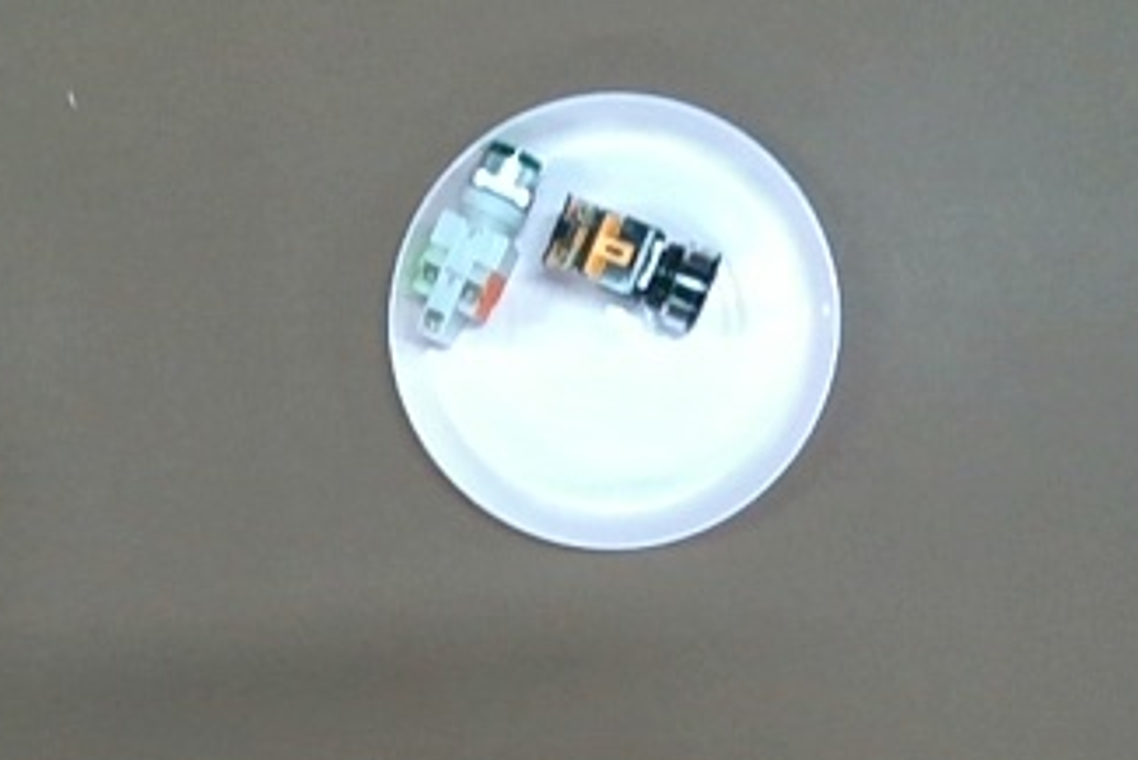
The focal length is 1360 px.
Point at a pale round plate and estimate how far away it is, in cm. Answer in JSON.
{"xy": [590, 429], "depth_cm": 57.0}
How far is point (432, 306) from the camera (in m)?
0.537
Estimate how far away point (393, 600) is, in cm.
58.5
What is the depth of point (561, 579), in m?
0.579
